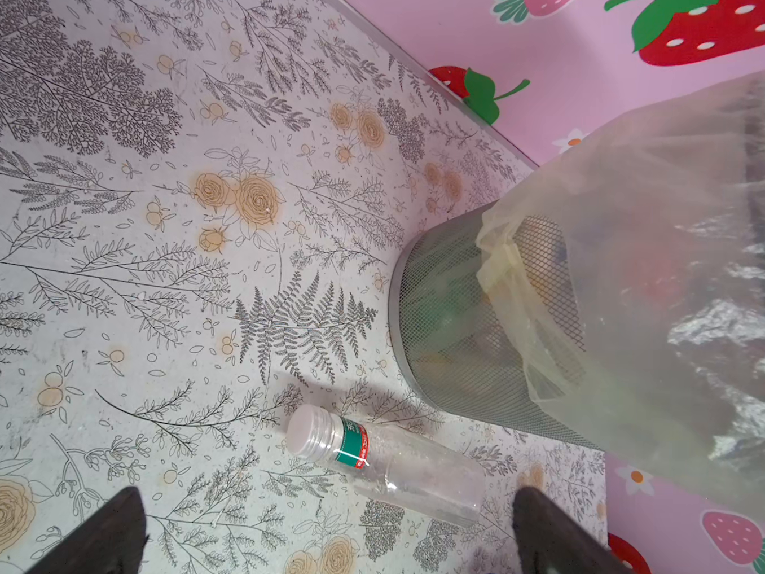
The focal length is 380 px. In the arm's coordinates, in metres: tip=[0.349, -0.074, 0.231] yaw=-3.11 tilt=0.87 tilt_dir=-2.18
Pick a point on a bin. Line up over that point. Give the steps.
Bin: pixel (445, 297)
Where the gripper would land: (158, 415)
Gap right in the image ≈ 0.219 m
Gap up in the image ≈ 0.088 m
Image right, in the arm's axes = (cos(yaw), sin(yaw)) = (cos(-3.11), sin(-3.11)) = (-1.000, -0.032)
Image up, in the arm's axes = (-sin(yaw), cos(yaw)) = (0.032, -1.000)
Move = gap right × image right + gap up × image up = 0.219 × (-1.000, -0.032) + 0.088 × (0.032, -1.000) = (-0.216, -0.095) m
Goal = tip + move = (0.349, -0.074) + (-0.216, -0.095) = (0.133, -0.169) m
Distance to move = √((-0.216)² + (-0.095)²) = 0.236 m
Lined up already (within 0.02 m)? 0.236 ≥ 0.02, so no
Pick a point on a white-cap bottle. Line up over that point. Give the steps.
White-cap bottle: pixel (391, 472)
Where the gripper would land: (158, 415)
Gap right in the image ≈ 0.170 m
Gap up in the image ≈ -0.048 m
Image right, in the arm's axes = (cos(yaw), sin(yaw)) = (cos(-3.11), sin(-3.11)) = (-1.000, -0.032)
Image up, in the arm's axes = (-sin(yaw), cos(yaw)) = (0.032, -1.000)
Move = gap right × image right + gap up × image up = 0.170 × (-1.000, -0.032) + (-0.048) × (0.032, -1.000) = (-0.172, 0.043) m
Goal = tip + move = (0.349, -0.074) + (-0.172, 0.043) = (0.177, -0.031) m
Distance to move = √((-0.172)² + 0.043²) = 0.177 m
Lined up already (within 0.02 m)? 0.177 ≥ 0.02, so no
